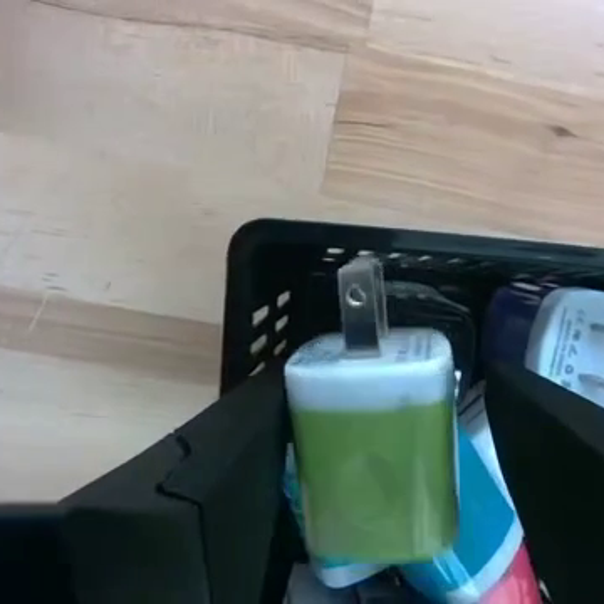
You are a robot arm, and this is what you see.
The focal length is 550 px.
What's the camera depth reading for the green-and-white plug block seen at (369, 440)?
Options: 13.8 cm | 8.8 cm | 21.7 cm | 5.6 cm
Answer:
8.8 cm
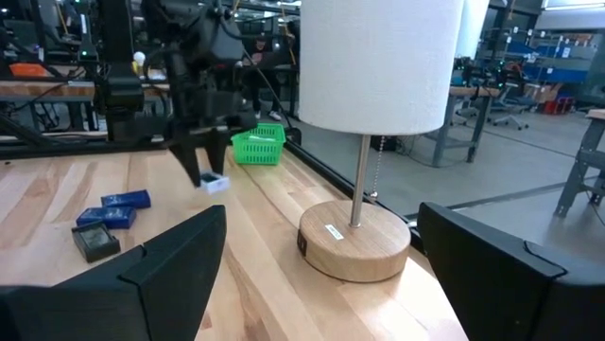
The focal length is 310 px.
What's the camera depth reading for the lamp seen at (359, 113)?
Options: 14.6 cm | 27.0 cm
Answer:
27.0 cm
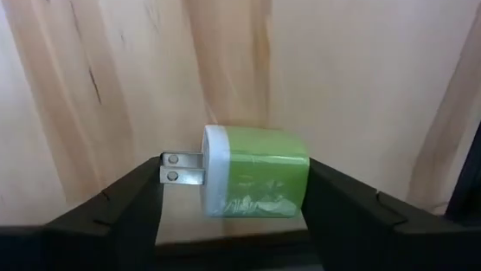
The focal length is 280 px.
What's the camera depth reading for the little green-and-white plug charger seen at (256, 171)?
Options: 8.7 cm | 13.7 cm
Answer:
8.7 cm
